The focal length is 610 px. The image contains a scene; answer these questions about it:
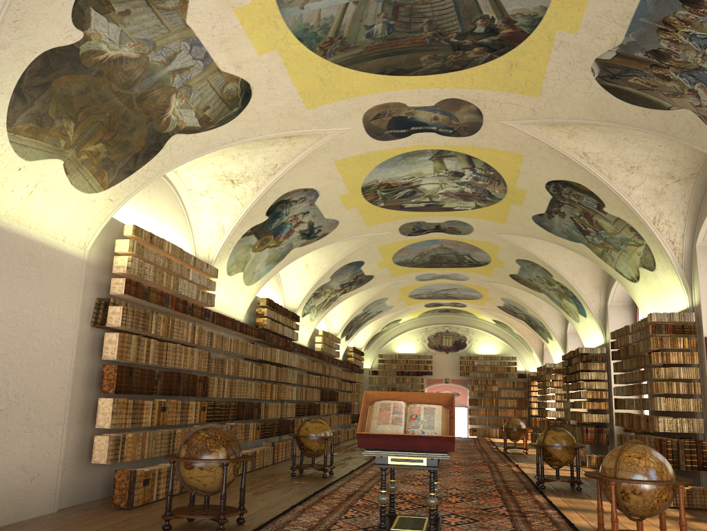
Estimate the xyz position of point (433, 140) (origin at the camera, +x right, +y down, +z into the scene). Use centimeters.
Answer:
(176, -302, 1343)

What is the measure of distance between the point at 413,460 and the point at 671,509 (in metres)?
6.74

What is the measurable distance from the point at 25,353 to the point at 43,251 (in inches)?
61.1

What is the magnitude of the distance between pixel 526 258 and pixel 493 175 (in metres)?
6.91

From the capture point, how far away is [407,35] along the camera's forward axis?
31.7ft

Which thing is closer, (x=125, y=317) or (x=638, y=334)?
(x=125, y=317)

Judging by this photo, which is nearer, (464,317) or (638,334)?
(638,334)

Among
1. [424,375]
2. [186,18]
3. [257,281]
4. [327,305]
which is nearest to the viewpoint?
[186,18]

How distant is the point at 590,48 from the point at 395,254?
14.4 metres

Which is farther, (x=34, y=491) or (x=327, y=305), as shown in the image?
(x=327, y=305)

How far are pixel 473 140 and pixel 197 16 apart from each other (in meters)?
6.78

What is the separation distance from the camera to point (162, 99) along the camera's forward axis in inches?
377

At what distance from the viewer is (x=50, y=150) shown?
873cm

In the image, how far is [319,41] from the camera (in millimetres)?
9648

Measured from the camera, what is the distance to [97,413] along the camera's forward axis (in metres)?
10.2

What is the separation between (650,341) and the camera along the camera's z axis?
12.9 metres

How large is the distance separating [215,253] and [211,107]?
198 inches

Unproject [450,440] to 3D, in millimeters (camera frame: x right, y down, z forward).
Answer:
(1220, 2038, 7697)

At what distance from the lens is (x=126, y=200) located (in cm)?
1074

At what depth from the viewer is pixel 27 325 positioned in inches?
352

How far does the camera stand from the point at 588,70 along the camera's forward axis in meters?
9.57

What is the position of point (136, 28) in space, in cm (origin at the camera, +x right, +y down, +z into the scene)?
(-288, -331, 812)

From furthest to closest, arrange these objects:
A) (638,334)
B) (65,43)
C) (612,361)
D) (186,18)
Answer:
1. (612,361)
2. (638,334)
3. (186,18)
4. (65,43)
